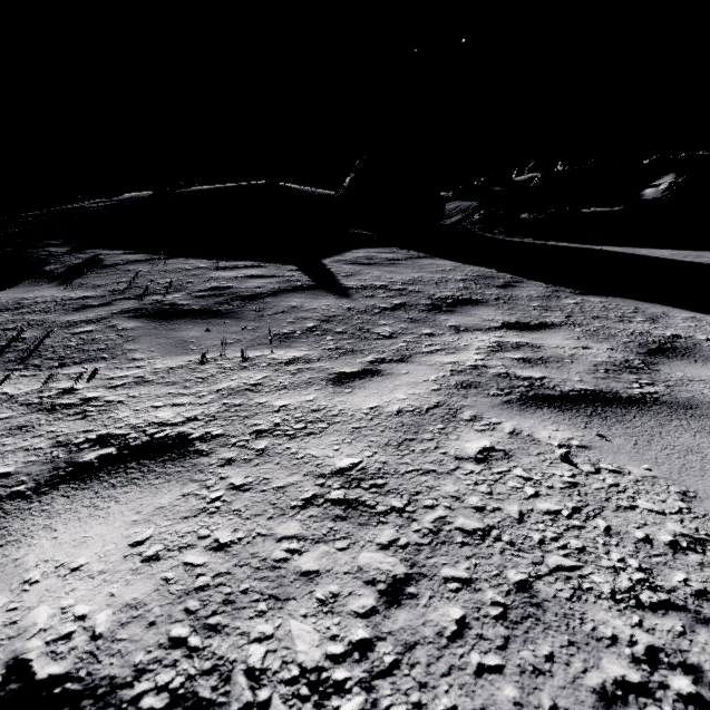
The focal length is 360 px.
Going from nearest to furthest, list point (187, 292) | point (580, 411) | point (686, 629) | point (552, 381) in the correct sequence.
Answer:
1. point (686, 629)
2. point (580, 411)
3. point (552, 381)
4. point (187, 292)

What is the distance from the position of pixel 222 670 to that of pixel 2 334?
183 inches

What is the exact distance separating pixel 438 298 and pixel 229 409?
358cm

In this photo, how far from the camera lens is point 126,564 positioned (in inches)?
37.0

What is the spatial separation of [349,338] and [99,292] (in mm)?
4210

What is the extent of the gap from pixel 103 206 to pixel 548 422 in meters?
18.0

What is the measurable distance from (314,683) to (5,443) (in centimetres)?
184

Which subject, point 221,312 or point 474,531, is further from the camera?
point 221,312

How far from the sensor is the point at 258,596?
2.80 ft

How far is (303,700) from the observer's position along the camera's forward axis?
0.67 metres

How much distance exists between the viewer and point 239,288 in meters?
5.23

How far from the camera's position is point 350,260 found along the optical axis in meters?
7.75

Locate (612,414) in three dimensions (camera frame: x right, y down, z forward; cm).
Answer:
(135, 31, 187)

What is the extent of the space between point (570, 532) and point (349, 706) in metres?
0.79

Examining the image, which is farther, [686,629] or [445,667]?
[686,629]

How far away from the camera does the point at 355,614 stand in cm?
82

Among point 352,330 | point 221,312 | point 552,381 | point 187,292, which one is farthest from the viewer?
point 187,292

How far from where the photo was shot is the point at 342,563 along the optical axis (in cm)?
95

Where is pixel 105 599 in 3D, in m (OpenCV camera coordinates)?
(-0.59, 0.58, 0.84)

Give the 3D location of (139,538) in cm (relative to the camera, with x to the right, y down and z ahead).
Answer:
(-62, 53, 103)

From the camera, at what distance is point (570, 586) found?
2.97ft

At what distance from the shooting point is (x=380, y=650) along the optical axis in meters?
0.75

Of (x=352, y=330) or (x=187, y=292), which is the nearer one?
(x=352, y=330)
